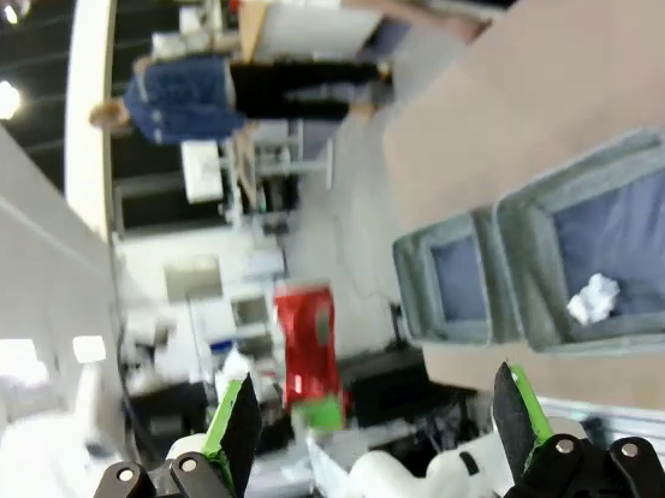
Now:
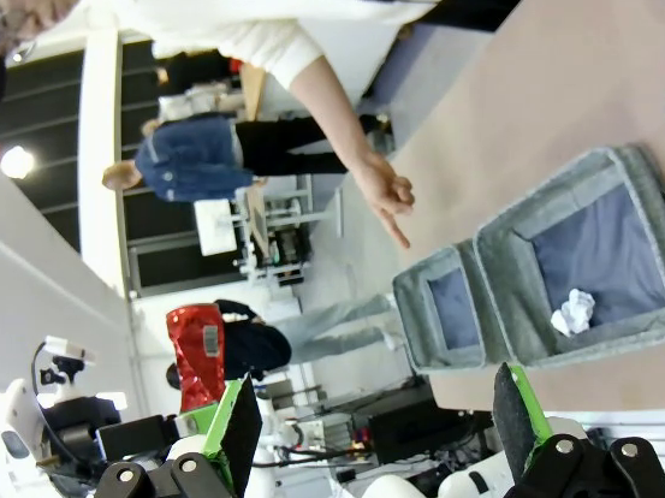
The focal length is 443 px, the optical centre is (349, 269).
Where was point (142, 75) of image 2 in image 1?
[137, 13]
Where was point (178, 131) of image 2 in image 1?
[170, 70]
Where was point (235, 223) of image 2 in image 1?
[222, 167]
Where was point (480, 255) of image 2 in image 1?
[499, 227]
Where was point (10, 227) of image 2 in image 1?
out of view
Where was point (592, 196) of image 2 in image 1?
[627, 177]
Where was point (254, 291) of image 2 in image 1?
[238, 239]
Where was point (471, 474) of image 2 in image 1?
[462, 454]
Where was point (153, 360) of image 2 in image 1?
[132, 306]
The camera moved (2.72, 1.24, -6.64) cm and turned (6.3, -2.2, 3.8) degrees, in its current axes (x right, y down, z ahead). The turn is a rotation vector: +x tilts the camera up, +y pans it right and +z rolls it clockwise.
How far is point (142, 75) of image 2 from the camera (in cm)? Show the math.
Match in image 1: (137, 13)
Lens distortion: too large to triangulate
Depth ≈ 636.0 cm
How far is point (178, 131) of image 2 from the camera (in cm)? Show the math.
Match in image 1: (170, 70)
Lens distortion: too large to triangulate
Depth ≈ 253.1 cm
